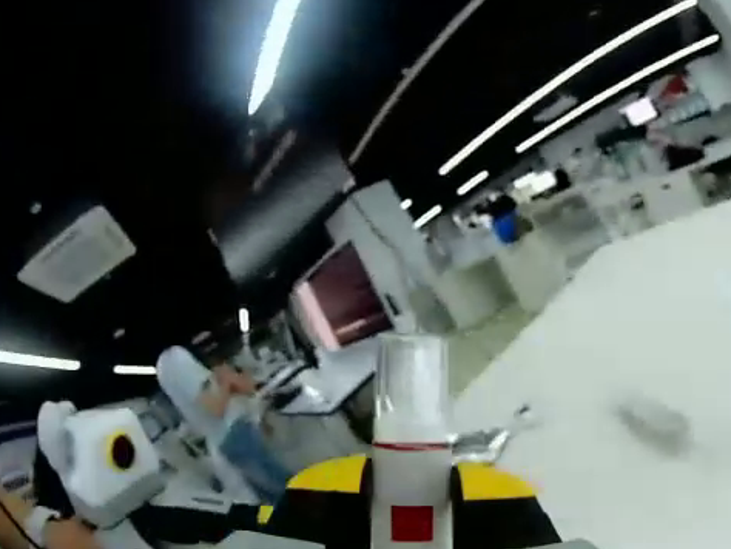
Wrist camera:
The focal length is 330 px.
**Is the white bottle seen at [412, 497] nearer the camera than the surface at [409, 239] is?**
Yes

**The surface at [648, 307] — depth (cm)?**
38.2 cm

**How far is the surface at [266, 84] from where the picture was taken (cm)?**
181.6 cm

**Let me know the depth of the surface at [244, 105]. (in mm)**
2202 mm

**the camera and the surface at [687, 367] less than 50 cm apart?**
Yes

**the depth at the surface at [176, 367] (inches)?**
41.8 in

